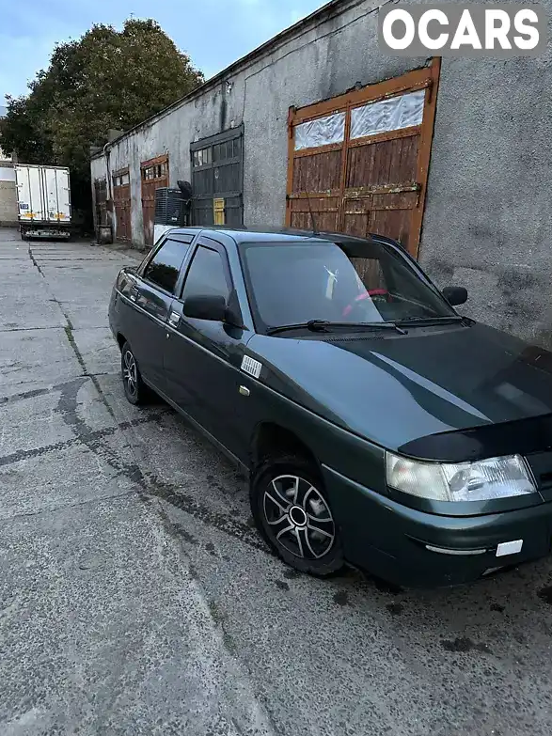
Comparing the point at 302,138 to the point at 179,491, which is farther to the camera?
the point at 302,138

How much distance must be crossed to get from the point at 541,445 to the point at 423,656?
39.3 inches

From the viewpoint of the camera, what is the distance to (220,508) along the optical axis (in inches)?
123

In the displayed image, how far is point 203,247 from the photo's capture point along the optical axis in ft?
11.8

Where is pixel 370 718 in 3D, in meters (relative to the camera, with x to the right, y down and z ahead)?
(0.34, 1.26, 1.82)

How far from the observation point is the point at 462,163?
5.81 metres

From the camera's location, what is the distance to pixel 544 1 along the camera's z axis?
15.7 ft

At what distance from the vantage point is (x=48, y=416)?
14.6 feet

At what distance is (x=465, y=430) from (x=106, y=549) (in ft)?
6.38

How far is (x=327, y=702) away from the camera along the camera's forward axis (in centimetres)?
188

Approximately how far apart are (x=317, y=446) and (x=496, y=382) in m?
0.88

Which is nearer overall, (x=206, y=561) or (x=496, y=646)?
(x=496, y=646)

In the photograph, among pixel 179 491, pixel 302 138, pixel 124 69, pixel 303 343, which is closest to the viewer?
pixel 303 343

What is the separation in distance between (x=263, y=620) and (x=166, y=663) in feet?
1.48

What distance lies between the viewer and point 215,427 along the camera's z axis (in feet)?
10.2

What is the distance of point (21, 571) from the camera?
8.28ft

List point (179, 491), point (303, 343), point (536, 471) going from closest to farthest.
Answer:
point (536, 471) < point (303, 343) < point (179, 491)

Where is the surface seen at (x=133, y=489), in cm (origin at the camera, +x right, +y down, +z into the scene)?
(-93, 79, 331)

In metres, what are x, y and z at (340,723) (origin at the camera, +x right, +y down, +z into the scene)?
(0.23, 1.27, 1.80)

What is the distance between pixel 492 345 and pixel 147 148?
16.6 metres

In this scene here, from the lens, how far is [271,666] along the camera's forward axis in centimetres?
202

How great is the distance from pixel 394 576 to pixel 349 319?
142 cm

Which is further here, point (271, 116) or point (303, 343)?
point (271, 116)
